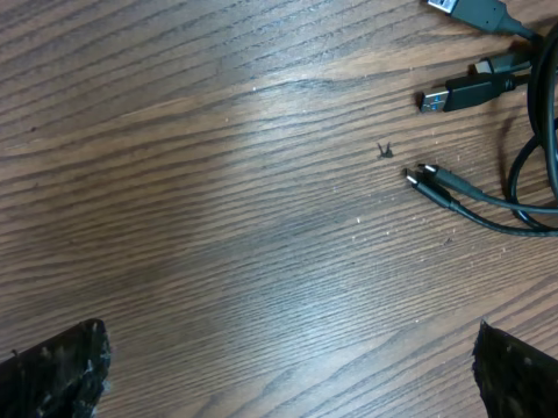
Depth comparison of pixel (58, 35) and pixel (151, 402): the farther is pixel (151, 402).
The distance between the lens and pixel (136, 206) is 187 millimeters.
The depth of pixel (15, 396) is 67 millimeters.
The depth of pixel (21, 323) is 196 millimeters.
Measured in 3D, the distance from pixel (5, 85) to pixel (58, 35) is 31 millimeters.
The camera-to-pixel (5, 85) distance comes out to 165 millimeters.
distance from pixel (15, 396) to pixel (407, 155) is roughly 184 millimeters
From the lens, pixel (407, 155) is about 198 millimeters away.
